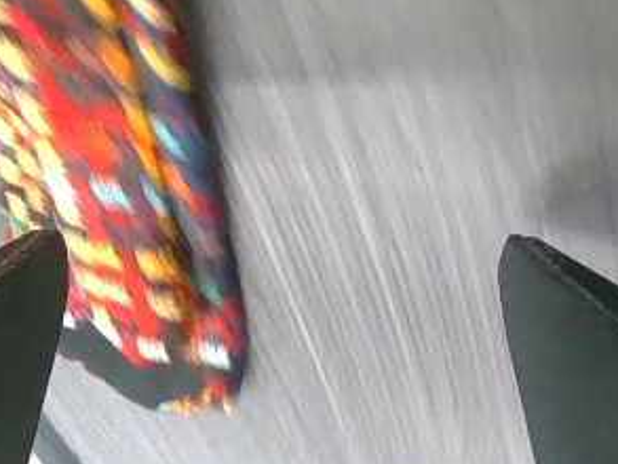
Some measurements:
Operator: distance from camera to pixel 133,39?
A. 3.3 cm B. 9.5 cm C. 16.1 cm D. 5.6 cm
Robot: C
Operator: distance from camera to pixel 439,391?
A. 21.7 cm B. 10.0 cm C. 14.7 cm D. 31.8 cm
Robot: A
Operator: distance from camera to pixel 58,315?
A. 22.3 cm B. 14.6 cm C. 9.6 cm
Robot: B
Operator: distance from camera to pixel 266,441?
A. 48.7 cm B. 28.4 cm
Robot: B
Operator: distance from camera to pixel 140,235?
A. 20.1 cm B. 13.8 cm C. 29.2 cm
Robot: A
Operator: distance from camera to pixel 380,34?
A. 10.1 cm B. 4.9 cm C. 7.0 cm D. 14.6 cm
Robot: D
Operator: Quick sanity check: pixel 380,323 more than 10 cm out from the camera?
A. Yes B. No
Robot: A
